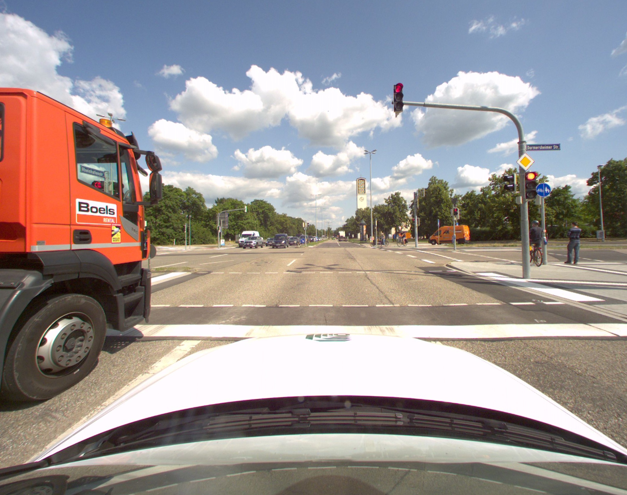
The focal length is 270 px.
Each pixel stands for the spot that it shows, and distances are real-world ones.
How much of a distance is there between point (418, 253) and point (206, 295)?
47.2ft

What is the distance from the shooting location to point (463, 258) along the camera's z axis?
14.3 metres

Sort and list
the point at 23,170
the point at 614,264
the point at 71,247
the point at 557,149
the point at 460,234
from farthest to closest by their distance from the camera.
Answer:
1. the point at 460,234
2. the point at 614,264
3. the point at 557,149
4. the point at 71,247
5. the point at 23,170

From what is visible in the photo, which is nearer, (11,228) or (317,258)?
(11,228)

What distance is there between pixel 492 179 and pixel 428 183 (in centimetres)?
1827

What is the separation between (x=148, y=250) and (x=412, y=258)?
13.4 m

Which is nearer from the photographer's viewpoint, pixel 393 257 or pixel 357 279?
pixel 357 279

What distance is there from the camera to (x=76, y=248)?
298 centimetres

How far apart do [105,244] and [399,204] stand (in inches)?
2119

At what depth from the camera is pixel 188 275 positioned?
10.1m

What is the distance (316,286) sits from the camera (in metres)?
7.85

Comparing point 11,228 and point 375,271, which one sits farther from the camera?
point 375,271

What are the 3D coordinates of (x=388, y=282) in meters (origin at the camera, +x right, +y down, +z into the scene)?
(2.26, 1.04, 8.09)

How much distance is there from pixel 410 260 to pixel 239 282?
28.9 ft

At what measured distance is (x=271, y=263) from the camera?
44.7 feet

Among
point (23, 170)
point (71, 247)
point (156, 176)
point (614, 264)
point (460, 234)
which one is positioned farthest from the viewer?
point (460, 234)

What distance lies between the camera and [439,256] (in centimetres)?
1573

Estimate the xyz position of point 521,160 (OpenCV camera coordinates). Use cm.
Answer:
(633, -261, 787)

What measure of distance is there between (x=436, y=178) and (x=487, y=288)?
5382cm

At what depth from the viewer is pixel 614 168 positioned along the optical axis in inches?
1146

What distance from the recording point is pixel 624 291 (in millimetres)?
6068

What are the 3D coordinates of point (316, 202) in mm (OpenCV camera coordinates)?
(720, -9466, 57457)

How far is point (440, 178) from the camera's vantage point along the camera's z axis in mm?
54623
